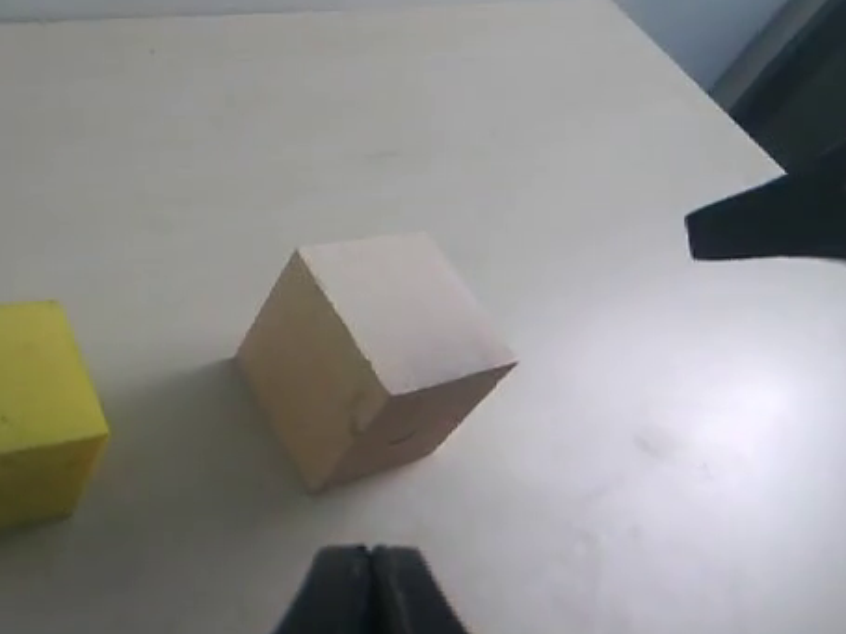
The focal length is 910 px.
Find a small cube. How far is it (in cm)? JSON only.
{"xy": [369, 352], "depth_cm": 36.7}
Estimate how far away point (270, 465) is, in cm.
41.3
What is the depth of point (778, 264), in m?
0.762
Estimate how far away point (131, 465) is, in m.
0.381
